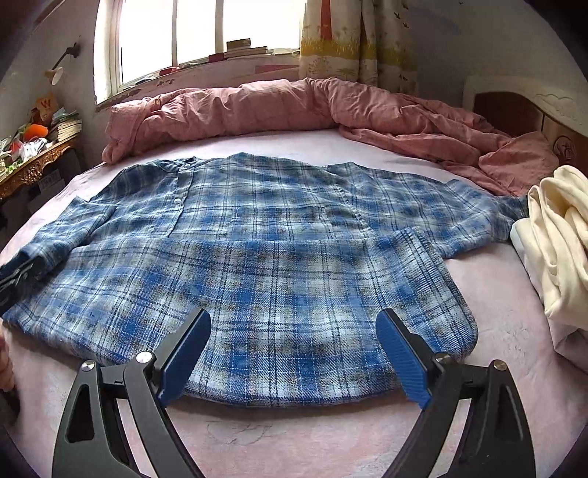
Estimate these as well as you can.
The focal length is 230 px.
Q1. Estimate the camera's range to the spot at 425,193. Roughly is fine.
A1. 33 cm

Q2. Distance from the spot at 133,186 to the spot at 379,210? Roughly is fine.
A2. 45 cm

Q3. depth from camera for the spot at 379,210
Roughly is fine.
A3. 29 cm

